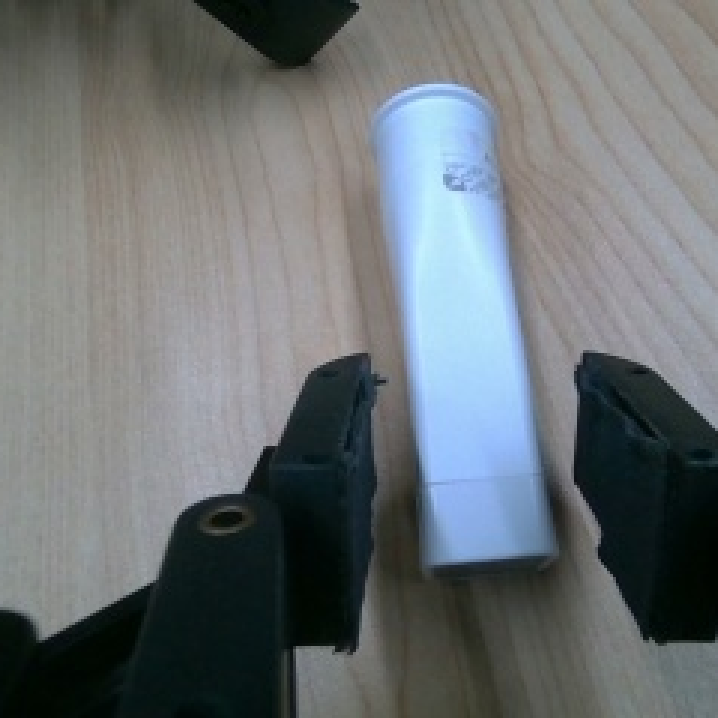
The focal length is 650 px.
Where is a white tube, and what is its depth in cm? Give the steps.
Position in the image: (465, 315)
Opposite edges: (404, 333), (520, 320)
Span in the image = sqrt((520 - 404)^2 + (333 - 320)^2) = 117 px
True span: about 1.9 cm
Depth = focal length * true span / span in the image = 650 * 1.9 / 117 = 10.6 cm
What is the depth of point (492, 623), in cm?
10.5
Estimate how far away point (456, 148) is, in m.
0.120
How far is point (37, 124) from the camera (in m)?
0.160
